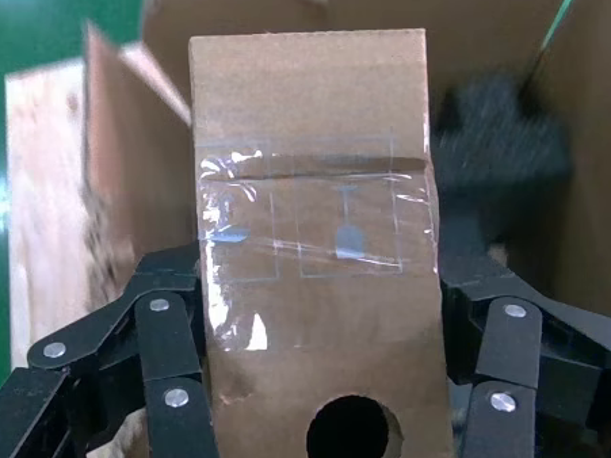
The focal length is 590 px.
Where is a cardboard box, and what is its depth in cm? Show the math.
Pixel: (310, 100)
Opposite edges: (204, 273), (435, 257)
Apparent size = √((435 - 204)² + (273 - 257)²) = 232 px
Physical size ≈ 5.3 cm
Distance from the camera = focal length × physical size / apparent size = 590 × 5.3 / 232 = 13.5 cm
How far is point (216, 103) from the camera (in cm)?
13.9
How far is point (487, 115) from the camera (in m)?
0.393
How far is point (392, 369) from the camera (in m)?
0.135
